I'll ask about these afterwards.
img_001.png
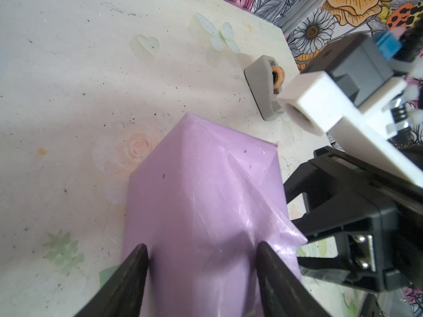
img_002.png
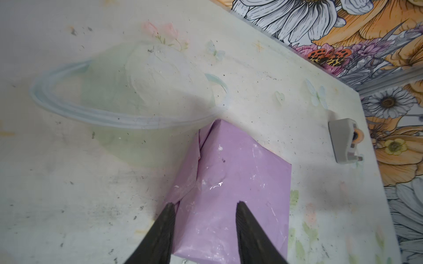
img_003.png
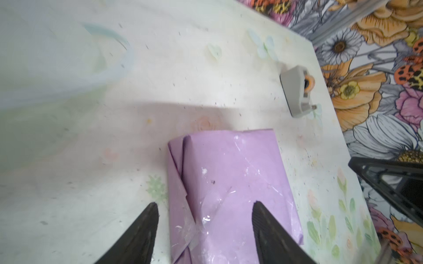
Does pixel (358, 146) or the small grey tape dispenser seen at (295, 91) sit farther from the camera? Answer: pixel (358, 146)
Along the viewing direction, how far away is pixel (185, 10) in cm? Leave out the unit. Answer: 29.4
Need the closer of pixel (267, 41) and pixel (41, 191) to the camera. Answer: pixel (41, 191)
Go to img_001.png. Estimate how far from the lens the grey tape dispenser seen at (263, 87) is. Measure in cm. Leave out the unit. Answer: 36.6
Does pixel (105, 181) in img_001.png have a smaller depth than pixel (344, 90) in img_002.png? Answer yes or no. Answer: Yes
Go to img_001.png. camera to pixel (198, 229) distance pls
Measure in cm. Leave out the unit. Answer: 8.0
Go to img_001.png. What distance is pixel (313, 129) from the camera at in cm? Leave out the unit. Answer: 11.3
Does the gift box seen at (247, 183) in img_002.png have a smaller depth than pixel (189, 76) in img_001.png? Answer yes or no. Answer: Yes
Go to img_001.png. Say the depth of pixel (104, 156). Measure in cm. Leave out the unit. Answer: 18.3
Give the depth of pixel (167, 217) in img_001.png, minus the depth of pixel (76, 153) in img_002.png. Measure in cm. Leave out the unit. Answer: -8.0
